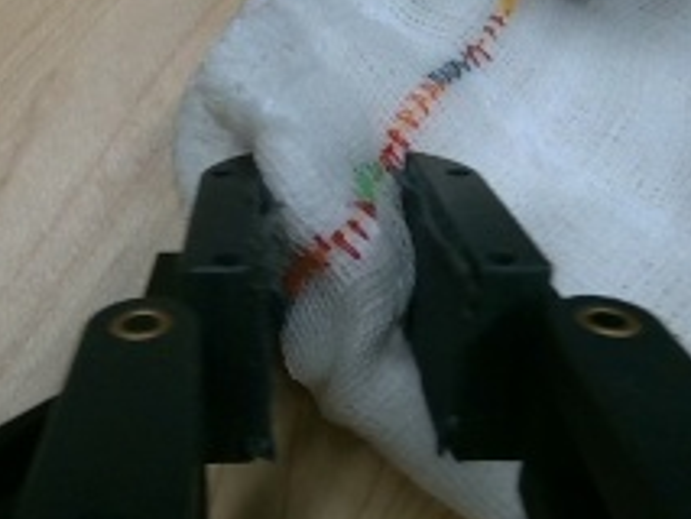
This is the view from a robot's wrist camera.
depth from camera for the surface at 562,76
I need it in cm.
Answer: 11.4 centimetres
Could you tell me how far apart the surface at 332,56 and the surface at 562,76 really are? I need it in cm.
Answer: 3.8 centimetres
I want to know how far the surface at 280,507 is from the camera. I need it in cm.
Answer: 10.0 centimetres
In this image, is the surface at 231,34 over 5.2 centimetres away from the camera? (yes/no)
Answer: Yes
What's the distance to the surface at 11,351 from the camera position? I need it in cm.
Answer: 10.0 centimetres
